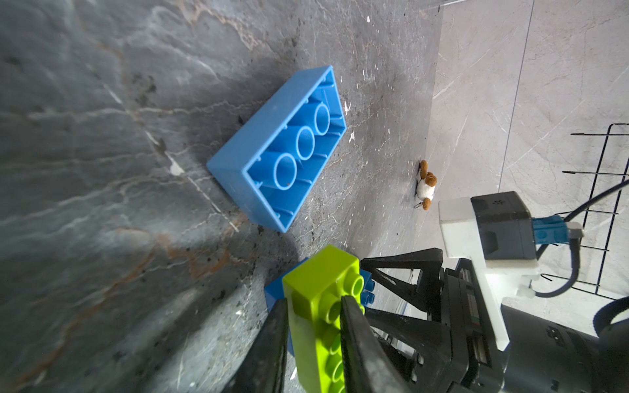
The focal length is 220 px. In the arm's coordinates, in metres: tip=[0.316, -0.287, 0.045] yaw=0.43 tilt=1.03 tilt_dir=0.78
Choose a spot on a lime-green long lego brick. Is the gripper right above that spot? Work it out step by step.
Lime-green long lego brick: pixel (320, 289)
Where the gripper would land: (313, 312)
Offset right in the picture ≈ -0.002 m
Offset up in the picture ≈ 0.014 m
Picture right, in the arm's axes = (cos(yaw), sin(yaw)) = (cos(0.43), sin(0.43)) = (0.909, 0.417)
Picture up, in the arm's axes = (-sin(yaw), cos(yaw)) = (-0.417, 0.909)
Move = offset right · picture right + offset up · picture up = -0.002 · (0.909, 0.417) + 0.014 · (-0.417, 0.909) = (-0.008, 0.012) m
Target = tip + move = (0.316, -0.287) + (-0.008, 0.012) = (0.308, -0.275) m
Length of the move = √((-0.008)² + 0.012²) = 0.014 m
Lined up (within 0.02 m)? 0.014 < 0.02, so yes
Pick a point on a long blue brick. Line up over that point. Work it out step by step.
Long blue brick: pixel (276, 149)
Where the gripper would land: (313, 312)
Offset right in the picture ≈ -0.008 m
Offset up in the picture ≈ 0.065 m
Picture right, in the arm's axes = (cos(yaw), sin(yaw)) = (cos(0.43), sin(0.43)) = (0.909, 0.417)
Picture up, in the arm's axes = (-sin(yaw), cos(yaw)) = (-0.417, 0.909)
Move = offset right · picture right + offset up · picture up = -0.008 · (0.909, 0.417) + 0.065 · (-0.417, 0.909) = (-0.034, 0.056) m
Target = tip + move = (0.316, -0.287) + (-0.034, 0.056) = (0.282, -0.231) m
Length of the move = √((-0.034)² + 0.056²) = 0.066 m
Already lined up (within 0.02 m)? 0.066 ≥ 0.02, so no
